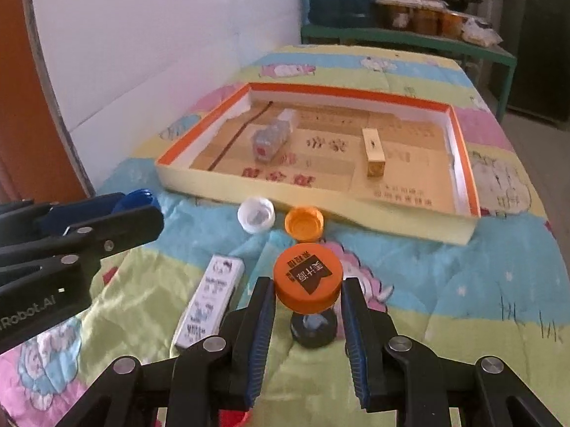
If someone viewed this photo upside down, would the dark refrigerator seen at (543, 33) look higher than the orange labelled lid seen at (303, 224) to them? -> no
If the dark refrigerator seen at (543, 33) were packed so it is in the same image column as the orange cap seen at (306, 273), would that mean pushing it left? -> yes
Suppose a pointer is wrongly resting on the orange cap seen at (306, 273) instead of the dark refrigerator seen at (543, 33). To fix it, should it slide left or right in the picture? -> right
In a top-to-bottom list of what's in the photo, would the orange labelled lid seen at (303, 224) be placed after the dark refrigerator seen at (543, 33)? -> yes
